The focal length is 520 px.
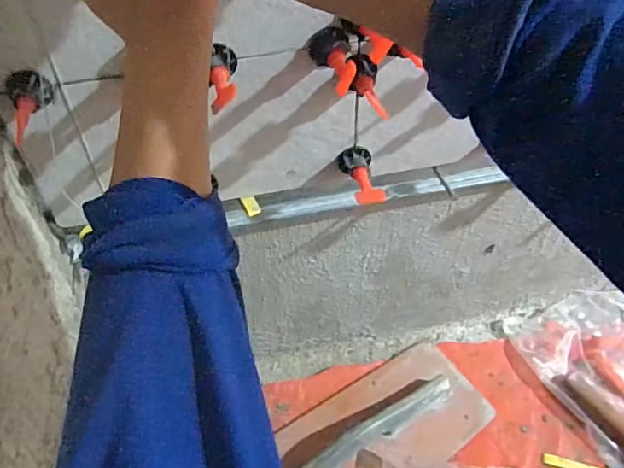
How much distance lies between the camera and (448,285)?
0.747m

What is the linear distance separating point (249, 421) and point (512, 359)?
25.44 inches

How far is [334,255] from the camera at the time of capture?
2.115 feet

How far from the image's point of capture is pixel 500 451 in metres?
0.726

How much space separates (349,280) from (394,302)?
0.097 m

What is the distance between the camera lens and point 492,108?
0.202m

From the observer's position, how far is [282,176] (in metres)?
0.490

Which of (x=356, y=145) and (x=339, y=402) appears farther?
(x=339, y=402)

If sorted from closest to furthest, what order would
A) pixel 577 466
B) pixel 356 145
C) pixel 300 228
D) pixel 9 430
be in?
pixel 9 430 → pixel 356 145 → pixel 300 228 → pixel 577 466

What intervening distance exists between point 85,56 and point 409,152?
0.977ft

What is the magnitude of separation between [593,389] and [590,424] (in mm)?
43

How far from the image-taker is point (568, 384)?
30.10 inches

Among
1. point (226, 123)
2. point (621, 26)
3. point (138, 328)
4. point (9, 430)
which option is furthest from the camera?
point (226, 123)

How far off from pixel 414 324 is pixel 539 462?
0.223 metres

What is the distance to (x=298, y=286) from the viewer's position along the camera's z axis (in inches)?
26.58

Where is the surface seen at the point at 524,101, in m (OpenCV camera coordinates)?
(0.080, -0.052, 0.199)

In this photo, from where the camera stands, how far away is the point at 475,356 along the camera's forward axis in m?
0.806

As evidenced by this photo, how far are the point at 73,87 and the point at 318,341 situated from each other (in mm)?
523

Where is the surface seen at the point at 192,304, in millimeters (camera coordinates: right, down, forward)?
(-56, 31, 242)

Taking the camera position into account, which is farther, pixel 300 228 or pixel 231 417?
pixel 300 228

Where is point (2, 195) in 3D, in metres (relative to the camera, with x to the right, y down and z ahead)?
(-0.229, -0.029, 0.369)

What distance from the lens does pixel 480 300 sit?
2.605 feet
